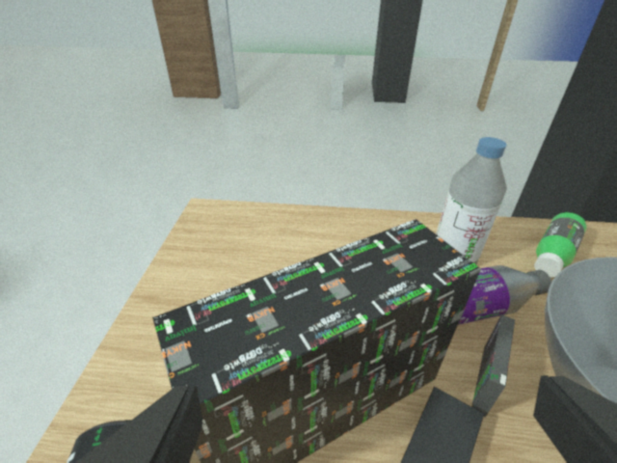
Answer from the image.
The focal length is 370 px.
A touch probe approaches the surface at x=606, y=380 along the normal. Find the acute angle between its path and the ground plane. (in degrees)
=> roughly 90 deg
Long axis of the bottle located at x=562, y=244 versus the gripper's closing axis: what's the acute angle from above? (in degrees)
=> roughly 49 deg
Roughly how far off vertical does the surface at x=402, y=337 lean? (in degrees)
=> roughly 0 deg
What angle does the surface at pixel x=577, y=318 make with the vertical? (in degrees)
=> roughly 31 deg
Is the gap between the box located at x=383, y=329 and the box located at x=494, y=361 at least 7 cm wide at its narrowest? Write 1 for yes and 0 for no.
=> 0
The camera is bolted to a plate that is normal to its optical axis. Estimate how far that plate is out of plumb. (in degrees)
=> roughly 39 deg
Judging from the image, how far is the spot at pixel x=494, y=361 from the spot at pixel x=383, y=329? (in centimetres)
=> roughly 15 cm
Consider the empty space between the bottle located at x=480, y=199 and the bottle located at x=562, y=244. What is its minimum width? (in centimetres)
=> roughly 7 cm
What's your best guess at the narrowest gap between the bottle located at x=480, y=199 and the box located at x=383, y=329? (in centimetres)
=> roughly 14 cm
